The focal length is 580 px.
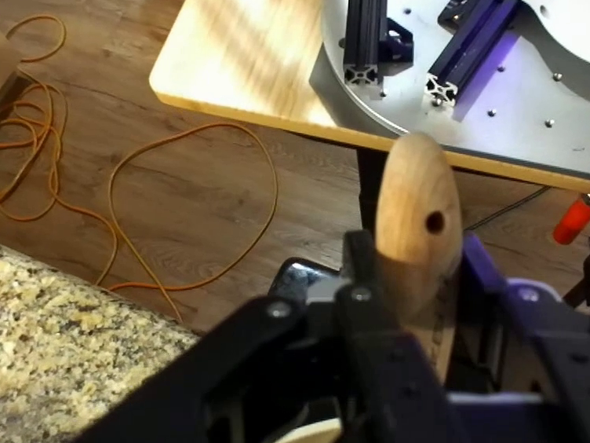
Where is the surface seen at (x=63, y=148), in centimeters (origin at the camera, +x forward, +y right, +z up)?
(153.7, -61.1, 19.2)

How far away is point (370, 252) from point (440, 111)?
0.292m

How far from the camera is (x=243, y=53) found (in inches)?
18.54

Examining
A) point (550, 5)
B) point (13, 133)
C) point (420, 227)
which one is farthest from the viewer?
point (13, 133)

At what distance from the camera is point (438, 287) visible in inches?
6.03

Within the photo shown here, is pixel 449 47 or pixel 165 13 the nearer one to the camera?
pixel 449 47

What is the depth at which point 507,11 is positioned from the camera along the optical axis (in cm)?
41.2

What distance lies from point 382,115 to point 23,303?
307mm

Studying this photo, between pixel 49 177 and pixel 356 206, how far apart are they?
79.6 centimetres

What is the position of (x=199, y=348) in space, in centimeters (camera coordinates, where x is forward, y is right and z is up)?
(10.8, -1.8, -2.4)

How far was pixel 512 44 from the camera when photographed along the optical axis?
427 millimetres

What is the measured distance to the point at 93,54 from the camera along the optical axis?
1.659m

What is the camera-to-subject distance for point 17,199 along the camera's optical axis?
4.904ft

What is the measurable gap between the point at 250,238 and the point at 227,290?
0.441 ft

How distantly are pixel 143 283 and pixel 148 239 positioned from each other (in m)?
0.110

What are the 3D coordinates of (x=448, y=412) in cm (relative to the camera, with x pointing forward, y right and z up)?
(8.3, 2.2, -2.8)

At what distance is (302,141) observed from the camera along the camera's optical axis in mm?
1448

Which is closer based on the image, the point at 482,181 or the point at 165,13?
the point at 482,181

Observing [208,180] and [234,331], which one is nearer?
[234,331]

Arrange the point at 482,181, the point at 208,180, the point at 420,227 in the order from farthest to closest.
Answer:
the point at 208,180 → the point at 482,181 → the point at 420,227

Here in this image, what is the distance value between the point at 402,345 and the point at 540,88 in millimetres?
367

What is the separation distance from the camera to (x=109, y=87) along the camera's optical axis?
5.251 feet

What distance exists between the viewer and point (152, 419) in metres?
0.090
